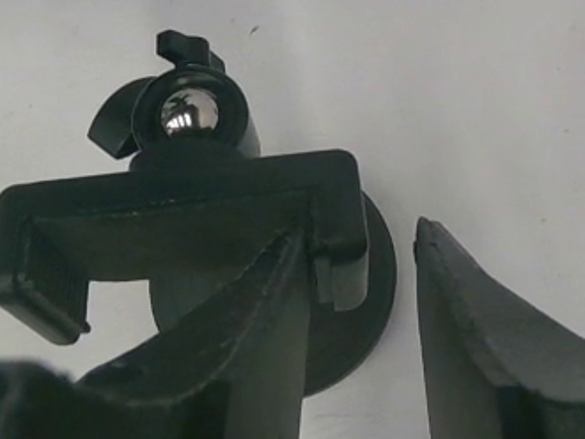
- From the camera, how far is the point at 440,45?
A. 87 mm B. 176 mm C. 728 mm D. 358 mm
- D
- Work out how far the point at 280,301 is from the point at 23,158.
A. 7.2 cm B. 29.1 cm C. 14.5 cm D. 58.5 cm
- B
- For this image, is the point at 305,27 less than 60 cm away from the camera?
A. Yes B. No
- A
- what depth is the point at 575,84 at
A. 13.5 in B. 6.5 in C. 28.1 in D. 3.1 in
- A
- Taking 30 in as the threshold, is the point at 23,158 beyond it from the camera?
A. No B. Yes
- A
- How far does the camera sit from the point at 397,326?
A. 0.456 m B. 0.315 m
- B
